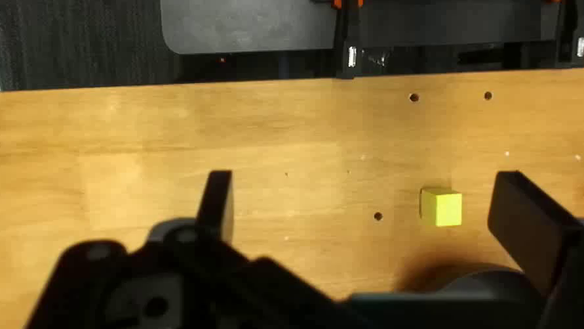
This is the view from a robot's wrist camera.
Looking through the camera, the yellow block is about 49.4cm away.
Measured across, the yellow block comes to 4.1cm.
